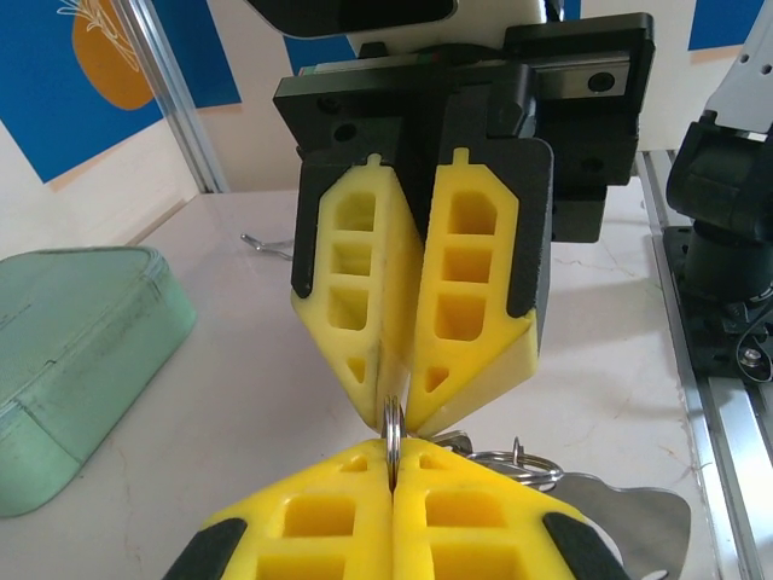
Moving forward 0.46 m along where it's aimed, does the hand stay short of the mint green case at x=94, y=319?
No.
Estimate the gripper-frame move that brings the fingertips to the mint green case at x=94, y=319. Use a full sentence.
In the end effector's frame, the offset from the fingertips to the mint green case at x=94, y=319 is 26.0 cm left, 13.1 cm down and 28.9 cm forward.
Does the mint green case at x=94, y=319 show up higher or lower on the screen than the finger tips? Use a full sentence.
The mint green case at x=94, y=319 is higher in the image.
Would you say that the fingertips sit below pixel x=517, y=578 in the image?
No.
